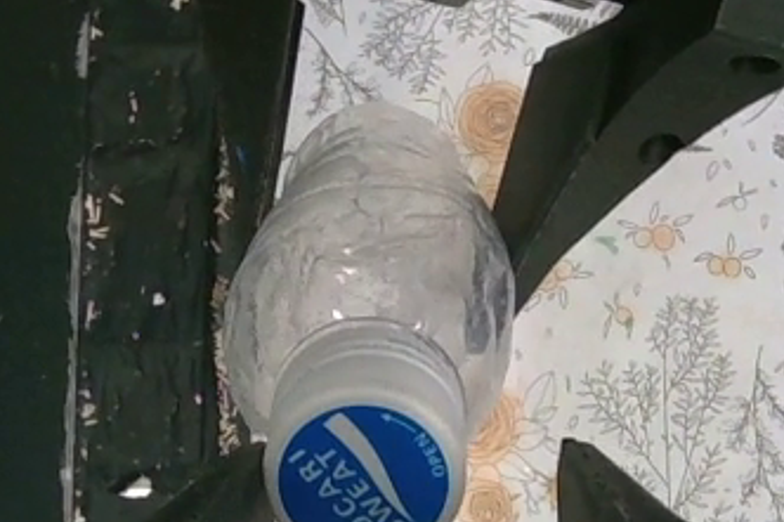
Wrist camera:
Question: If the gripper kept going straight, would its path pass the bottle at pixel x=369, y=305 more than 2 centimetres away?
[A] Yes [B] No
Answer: [B] No

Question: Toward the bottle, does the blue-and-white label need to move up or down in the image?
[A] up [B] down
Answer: [A] up

